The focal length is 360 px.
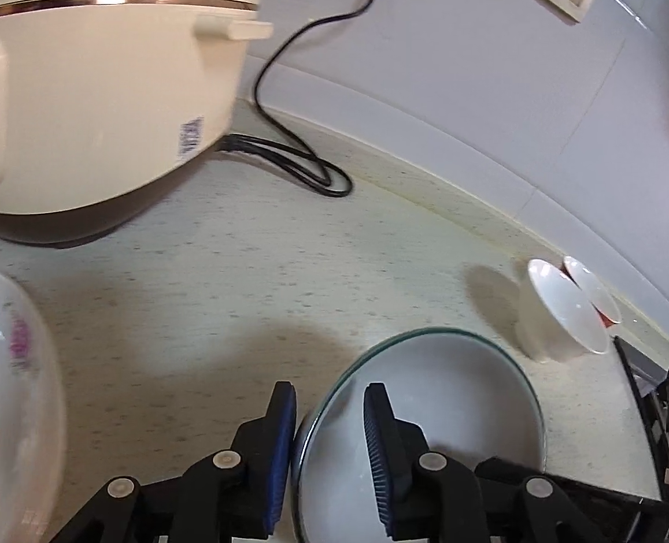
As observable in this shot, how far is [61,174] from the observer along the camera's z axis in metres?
0.141

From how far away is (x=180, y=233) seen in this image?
243mm

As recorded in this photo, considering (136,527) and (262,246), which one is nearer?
(136,527)

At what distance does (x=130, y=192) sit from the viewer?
190mm

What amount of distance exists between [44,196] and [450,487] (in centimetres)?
21.6

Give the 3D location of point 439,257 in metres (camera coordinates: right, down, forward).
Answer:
(0.107, -0.015, 0.356)

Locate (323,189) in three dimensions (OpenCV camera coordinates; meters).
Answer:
(-0.011, -0.083, 0.354)

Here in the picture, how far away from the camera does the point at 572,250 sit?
0.442 metres

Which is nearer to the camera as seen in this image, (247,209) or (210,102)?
(210,102)

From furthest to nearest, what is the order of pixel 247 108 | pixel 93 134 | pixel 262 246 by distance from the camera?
pixel 247 108, pixel 262 246, pixel 93 134

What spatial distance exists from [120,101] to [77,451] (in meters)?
0.172

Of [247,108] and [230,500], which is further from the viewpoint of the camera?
[247,108]

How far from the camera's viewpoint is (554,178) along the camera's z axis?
389 millimetres

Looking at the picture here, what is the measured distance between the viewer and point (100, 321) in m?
0.168

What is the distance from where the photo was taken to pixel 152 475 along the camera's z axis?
0.125m

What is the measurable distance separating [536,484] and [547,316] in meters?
0.227

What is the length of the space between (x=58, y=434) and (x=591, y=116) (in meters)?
0.550

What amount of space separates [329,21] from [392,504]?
39.9cm

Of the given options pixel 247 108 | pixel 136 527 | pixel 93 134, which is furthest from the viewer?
pixel 247 108

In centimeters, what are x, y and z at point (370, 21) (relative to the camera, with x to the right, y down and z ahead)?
(4.0, -27.6, 32.0)

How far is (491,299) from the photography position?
33.8cm

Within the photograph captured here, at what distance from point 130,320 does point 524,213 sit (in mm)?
460

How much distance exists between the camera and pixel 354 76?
0.363 m
